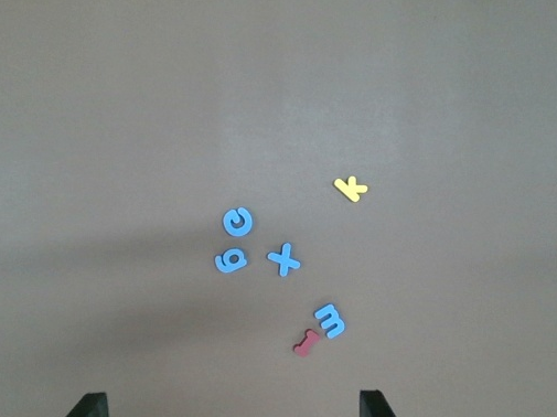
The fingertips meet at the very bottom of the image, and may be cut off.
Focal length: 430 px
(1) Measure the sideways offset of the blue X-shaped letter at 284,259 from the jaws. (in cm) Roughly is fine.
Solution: right: 4 centimeters
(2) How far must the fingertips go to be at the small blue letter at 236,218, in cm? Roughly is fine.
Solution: roughly 32 centimeters
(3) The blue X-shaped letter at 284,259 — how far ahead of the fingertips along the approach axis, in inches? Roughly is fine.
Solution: roughly 13 inches
